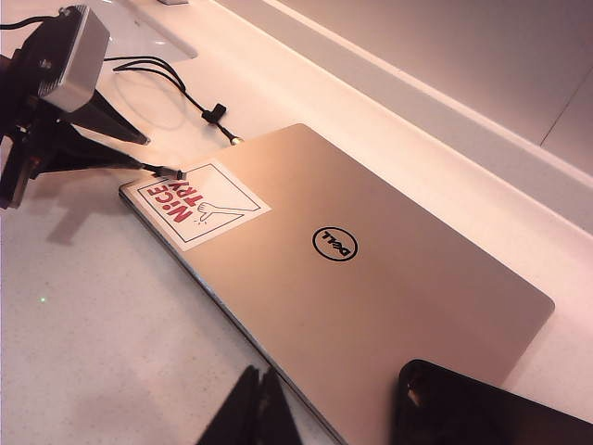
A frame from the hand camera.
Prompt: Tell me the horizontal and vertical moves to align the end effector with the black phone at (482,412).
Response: Right: 12.2 cm, down: 16.4 cm.

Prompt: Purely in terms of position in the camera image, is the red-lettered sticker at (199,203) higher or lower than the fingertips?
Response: Higher.

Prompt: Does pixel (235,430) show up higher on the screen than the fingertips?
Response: No.

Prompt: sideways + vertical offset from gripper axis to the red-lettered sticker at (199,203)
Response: Left: 8.7 cm, down: 9.9 cm.

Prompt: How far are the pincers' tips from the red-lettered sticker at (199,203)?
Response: 29.2 cm.

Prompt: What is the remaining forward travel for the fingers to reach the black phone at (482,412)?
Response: 10.8 cm.

